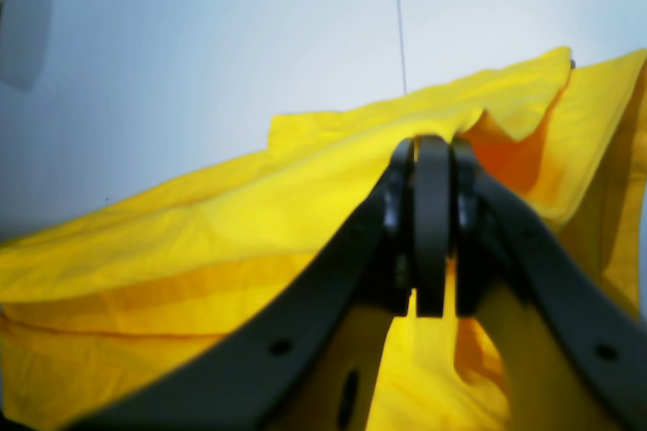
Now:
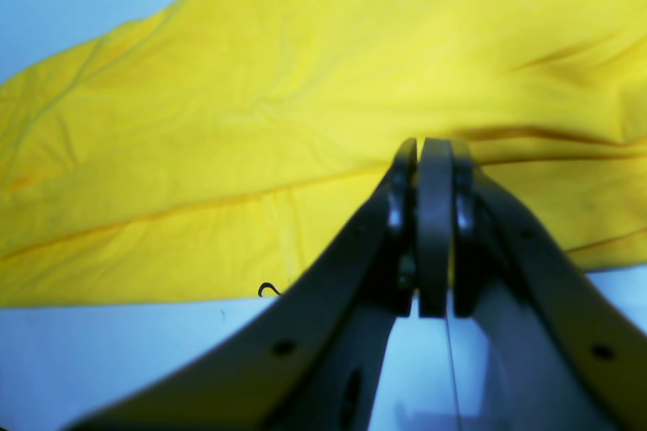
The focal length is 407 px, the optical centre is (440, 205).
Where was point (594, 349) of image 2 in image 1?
on the gripper
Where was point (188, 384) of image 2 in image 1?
on the gripper
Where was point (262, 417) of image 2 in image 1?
on the gripper
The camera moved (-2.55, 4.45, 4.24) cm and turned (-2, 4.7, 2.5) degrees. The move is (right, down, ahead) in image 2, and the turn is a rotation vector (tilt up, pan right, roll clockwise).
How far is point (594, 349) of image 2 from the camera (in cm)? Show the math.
Match in image 1: it moves with the camera, so can't triangulate
Depth by eye ≈ 5.9 cm
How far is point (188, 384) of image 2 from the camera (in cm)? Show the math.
Match in image 1: it moves with the camera, so can't triangulate
Depth by eye ≈ 5.1 cm
